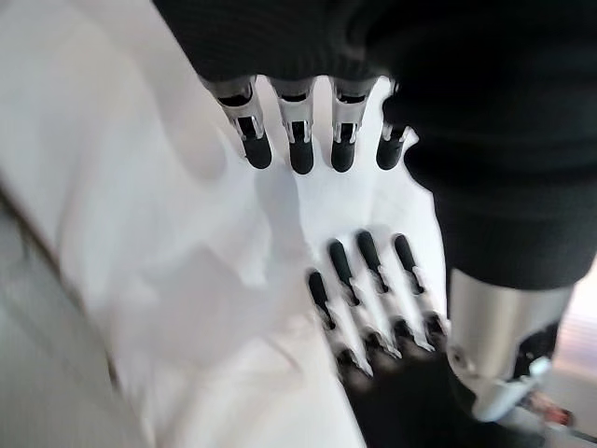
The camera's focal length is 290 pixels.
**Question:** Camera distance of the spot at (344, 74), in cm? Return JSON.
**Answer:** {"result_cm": 7.1}

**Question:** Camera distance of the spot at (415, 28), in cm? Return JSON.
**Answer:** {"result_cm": 5.0}

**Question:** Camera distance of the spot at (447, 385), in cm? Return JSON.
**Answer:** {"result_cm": 16.6}

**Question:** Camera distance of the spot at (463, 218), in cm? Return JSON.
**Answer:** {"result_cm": 6.6}

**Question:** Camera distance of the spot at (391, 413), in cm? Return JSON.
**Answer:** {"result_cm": 16.5}

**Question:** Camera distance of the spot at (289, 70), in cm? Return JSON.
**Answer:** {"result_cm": 7.3}

